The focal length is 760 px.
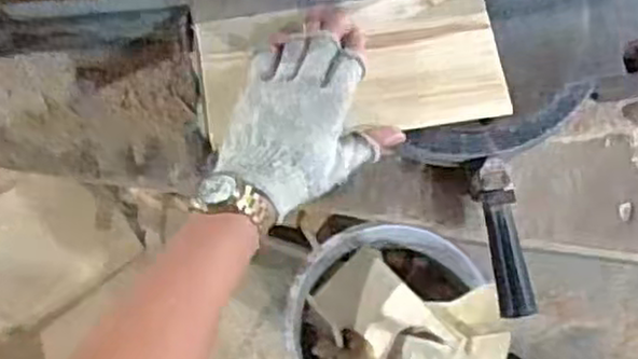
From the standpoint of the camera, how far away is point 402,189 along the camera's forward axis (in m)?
0.677

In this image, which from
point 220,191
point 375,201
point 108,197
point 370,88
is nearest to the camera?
point 220,191

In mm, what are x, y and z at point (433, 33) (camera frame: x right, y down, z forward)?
(97, -123, 632)

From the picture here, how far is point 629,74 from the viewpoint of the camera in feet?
2.131

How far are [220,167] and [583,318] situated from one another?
3.278 ft

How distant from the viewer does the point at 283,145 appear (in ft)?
1.861

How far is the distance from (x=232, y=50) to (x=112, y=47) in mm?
126

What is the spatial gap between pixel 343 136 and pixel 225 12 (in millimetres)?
154

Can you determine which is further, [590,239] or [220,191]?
[590,239]

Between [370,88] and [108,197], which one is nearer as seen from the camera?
[370,88]

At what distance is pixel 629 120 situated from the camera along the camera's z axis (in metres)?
0.685

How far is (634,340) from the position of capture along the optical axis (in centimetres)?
137.1

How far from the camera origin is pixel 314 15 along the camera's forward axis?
2.079ft

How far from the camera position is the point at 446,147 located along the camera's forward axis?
0.624 meters

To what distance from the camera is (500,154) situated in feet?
2.055

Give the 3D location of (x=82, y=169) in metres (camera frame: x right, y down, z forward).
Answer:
(-0.211, -0.010, 0.684)

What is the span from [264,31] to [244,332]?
827 millimetres

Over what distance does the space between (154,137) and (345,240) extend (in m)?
0.514

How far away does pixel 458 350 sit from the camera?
106.6 centimetres

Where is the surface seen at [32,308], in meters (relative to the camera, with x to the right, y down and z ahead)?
(-0.491, 0.219, 1.335)

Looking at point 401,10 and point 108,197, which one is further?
point 108,197

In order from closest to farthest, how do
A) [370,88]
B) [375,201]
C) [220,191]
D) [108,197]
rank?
1. [220,191]
2. [370,88]
3. [375,201]
4. [108,197]

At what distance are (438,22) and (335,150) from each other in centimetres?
14.8
